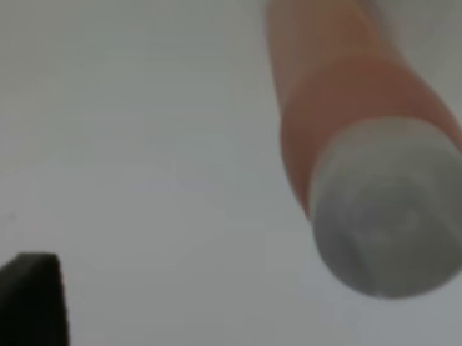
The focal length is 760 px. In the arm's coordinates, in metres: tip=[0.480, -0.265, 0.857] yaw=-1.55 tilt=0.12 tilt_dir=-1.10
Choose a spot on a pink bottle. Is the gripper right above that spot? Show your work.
Pink bottle: at (373, 154)
Spot straight below the gripper: (255, 45)
Error right in the picture ≈ 0.012 m
Error up in the picture ≈ 0.011 m (measured in the arm's xy plane; from this camera angle, the point appears below the landing spot)
Picture right, in the arm's axes = (cos(yaw), sin(yaw)) = (cos(-1.55), sin(-1.55)) = (0.021, -1.000)
Picture up, in the arm's axes = (-sin(yaw), cos(yaw)) = (1.000, 0.021)
Move = error right × picture right + error up × picture up = 0.012 × (0.021, -1.000) + 0.011 × (1.000, 0.021) = (0.011, -0.012) m
New position = tip + move = (0.480, -0.265) + (0.011, -0.012) = (0.491, -0.277) m
Length of the move = √(0.011² + (-0.012)²) = 0.016 m
Lined up (within 0.02 m)? 0.016 < 0.02, so yes
